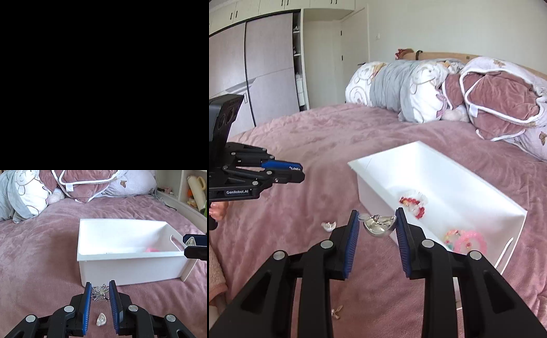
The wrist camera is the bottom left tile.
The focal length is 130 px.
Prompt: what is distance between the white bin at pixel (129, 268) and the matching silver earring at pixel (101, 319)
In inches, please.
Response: 4.6 inches

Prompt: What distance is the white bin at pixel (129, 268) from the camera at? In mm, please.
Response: 250 millimeters

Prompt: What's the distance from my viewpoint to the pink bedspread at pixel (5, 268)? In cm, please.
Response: 28.4 centimeters

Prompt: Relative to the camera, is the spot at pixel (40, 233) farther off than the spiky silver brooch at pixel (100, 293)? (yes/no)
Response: yes

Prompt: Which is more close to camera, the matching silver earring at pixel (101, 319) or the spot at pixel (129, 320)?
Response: the spot at pixel (129, 320)

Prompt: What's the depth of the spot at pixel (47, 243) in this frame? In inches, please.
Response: 14.5 inches

